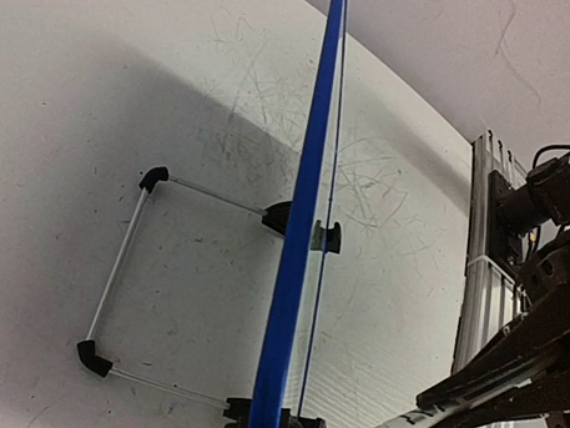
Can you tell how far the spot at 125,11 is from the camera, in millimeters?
398 millimeters
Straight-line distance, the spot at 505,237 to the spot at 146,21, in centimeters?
53 centimeters
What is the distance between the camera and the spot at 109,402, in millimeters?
225 millimeters
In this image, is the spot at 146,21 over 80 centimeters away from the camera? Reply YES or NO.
NO
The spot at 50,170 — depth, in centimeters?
28 centimeters
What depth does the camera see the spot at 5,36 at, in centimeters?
31 centimeters
